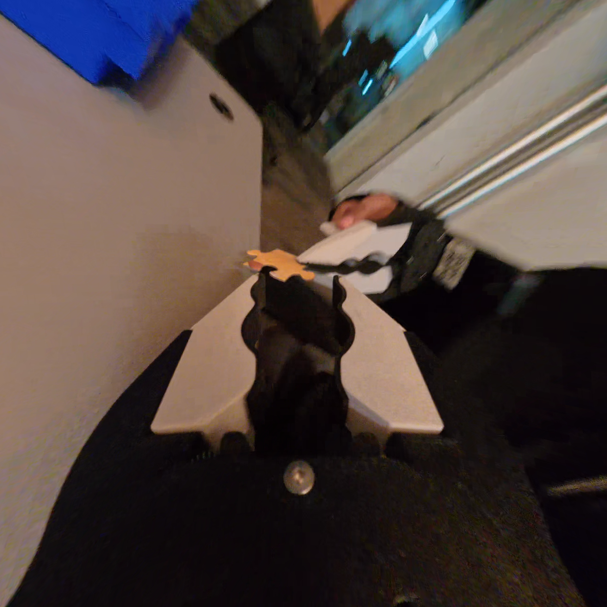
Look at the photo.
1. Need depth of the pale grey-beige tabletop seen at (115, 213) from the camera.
0.15 m
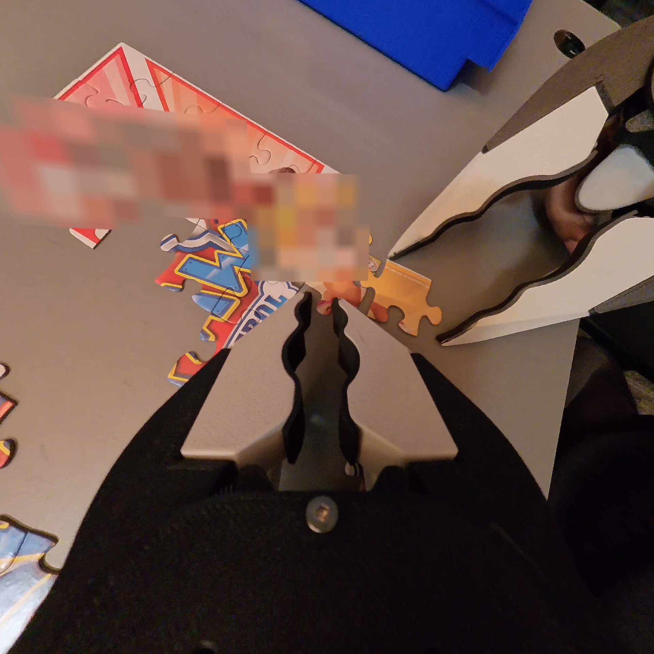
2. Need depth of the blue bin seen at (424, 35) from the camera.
0.18 m
